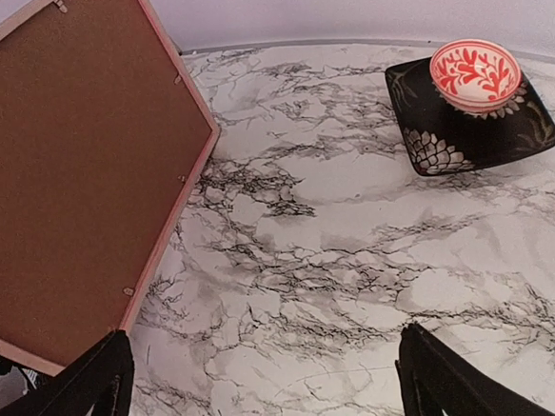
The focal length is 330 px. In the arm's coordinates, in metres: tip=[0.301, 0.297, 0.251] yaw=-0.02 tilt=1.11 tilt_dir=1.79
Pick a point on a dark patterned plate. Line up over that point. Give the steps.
Dark patterned plate: pixel (447, 140)
Going straight down, the gripper lands at: (370, 365)
Gap right in the picture ≈ 0.136 m
Gap up in the picture ≈ 0.230 m
Picture right, in the arm's axes = (cos(yaw), sin(yaw)) = (cos(-0.02), sin(-0.02)) = (1.000, -0.020)
Picture up, in the arm's axes = (-sin(yaw), cos(yaw)) = (0.020, 1.000)
Move = gap right × picture right + gap up × picture up = 0.136 × (1.000, -0.020) + 0.230 × (0.020, 1.000) = (0.141, 0.227) m
Target = tip + move = (0.301, 0.297) + (0.141, 0.227) = (0.442, 0.524) m
Length of the move = √(0.141² + 0.227²) = 0.267 m
Lined up before moving (within 0.02 m)? 0.267 ≥ 0.02, so no
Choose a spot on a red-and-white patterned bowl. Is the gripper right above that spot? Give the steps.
Red-and-white patterned bowl: pixel (475, 73)
Going straight down, the gripper lands at: (370, 365)
Gap right in the picture ≈ 0.210 m
Gap up in the picture ≈ 0.305 m
Picture right, in the arm's axes = (cos(yaw), sin(yaw)) = (cos(-0.02), sin(-0.02)) = (1.000, -0.020)
Picture up, in the arm's axes = (-sin(yaw), cos(yaw)) = (0.020, 1.000)
Move = gap right × picture right + gap up × picture up = 0.210 × (1.000, -0.020) + 0.305 × (0.020, 1.000) = (0.216, 0.301) m
Target = tip + move = (0.301, 0.297) + (0.216, 0.301) = (0.517, 0.598) m
Length of the move = √(0.216² + 0.301²) = 0.370 m
Lined up (within 0.02 m)? 0.370 ≥ 0.02, so no
